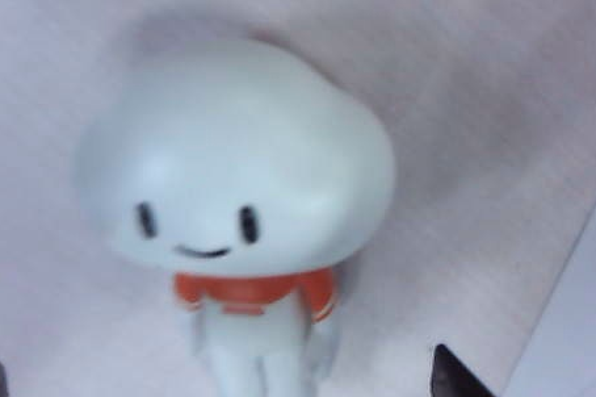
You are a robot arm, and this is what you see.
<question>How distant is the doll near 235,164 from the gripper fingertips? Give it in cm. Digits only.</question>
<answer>3.1</answer>
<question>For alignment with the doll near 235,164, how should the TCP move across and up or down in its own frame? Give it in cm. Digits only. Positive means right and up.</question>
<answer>0.2, 2.8</answer>
